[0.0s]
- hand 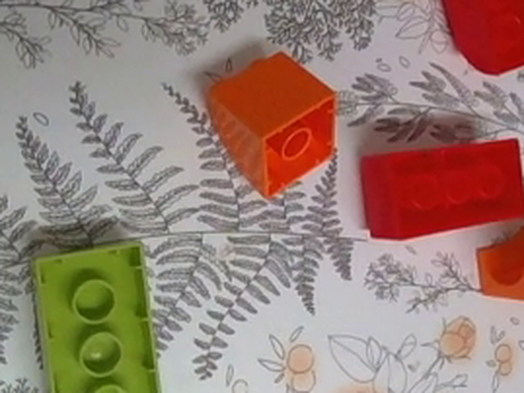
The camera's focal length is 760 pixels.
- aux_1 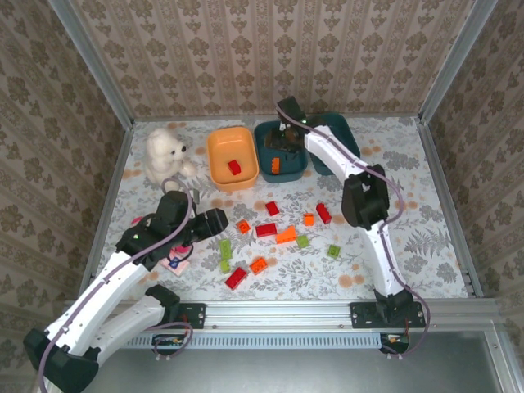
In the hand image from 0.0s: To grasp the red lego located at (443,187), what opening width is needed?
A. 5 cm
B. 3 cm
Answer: B. 3 cm
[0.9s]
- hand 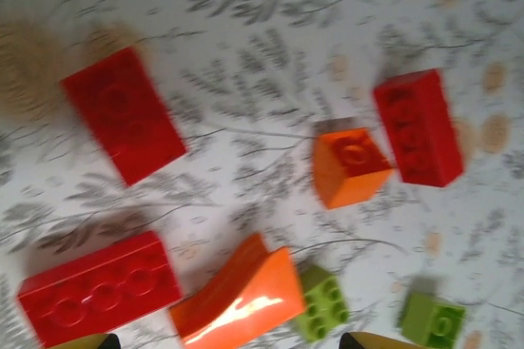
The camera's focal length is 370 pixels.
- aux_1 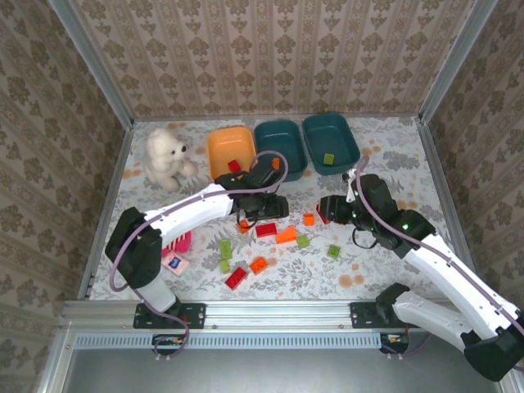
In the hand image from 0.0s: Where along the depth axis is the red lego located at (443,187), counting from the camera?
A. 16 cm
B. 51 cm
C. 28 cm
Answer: C. 28 cm
